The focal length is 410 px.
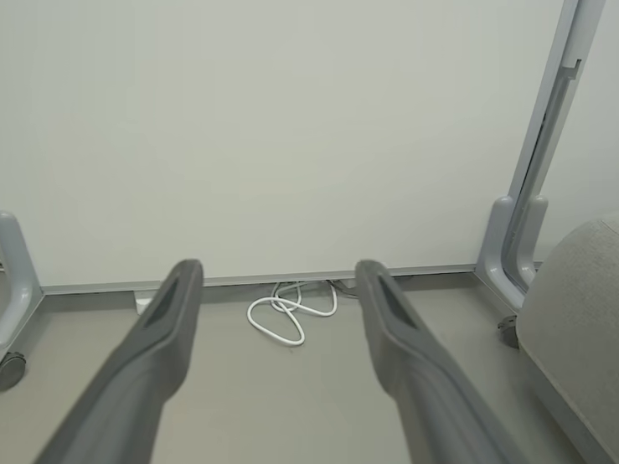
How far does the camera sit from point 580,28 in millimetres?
702

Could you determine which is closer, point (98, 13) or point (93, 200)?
point (98, 13)

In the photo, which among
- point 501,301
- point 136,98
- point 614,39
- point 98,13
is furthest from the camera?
point 501,301

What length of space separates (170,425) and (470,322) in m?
0.615

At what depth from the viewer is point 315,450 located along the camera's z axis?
1.956ft

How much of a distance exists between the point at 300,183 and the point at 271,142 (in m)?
0.093

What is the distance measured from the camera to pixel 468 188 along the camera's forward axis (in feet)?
2.705

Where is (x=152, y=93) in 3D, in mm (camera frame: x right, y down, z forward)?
(-252, -223, 649)

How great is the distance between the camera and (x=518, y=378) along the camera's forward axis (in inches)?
28.91

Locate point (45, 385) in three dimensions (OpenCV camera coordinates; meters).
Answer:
(-0.452, 0.264, 0.669)

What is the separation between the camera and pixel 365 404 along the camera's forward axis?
674 mm

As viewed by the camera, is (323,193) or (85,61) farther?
(323,193)

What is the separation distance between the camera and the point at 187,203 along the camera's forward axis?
0.749 m

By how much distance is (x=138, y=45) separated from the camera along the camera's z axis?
0.614m

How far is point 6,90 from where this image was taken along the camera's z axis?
2.006 ft

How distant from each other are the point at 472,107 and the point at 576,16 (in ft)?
0.710

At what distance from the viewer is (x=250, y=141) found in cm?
71.1

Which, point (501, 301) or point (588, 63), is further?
point (501, 301)

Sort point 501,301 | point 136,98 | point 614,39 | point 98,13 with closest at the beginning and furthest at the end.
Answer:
1. point 98,13
2. point 136,98
3. point 614,39
4. point 501,301

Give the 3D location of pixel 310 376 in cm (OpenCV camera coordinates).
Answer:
(0.2, 25.6, 71.9)

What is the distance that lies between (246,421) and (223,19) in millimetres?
620

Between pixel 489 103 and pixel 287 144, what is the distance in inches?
14.46

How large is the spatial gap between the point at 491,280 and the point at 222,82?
668mm
